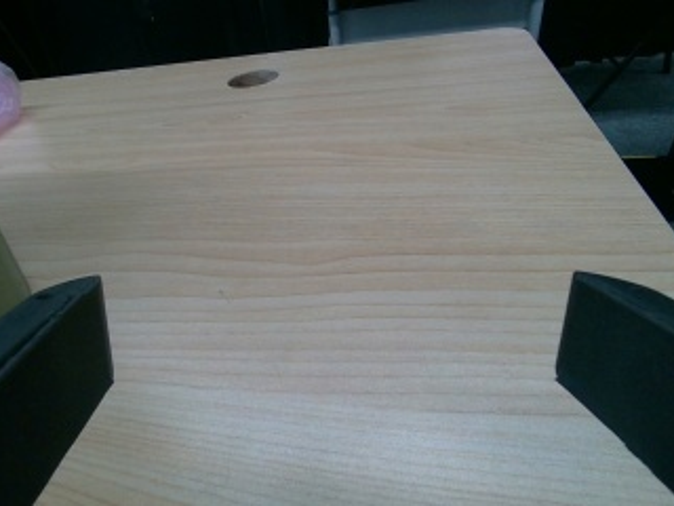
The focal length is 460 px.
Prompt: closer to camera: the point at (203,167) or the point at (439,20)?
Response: The point at (203,167).

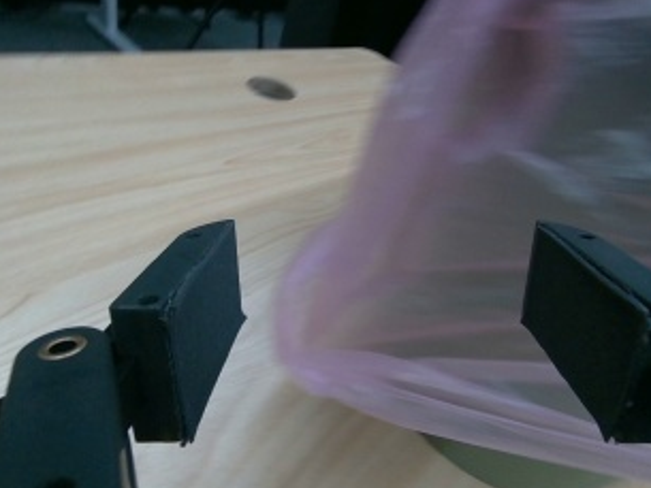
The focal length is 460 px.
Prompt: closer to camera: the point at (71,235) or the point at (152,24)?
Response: The point at (71,235).

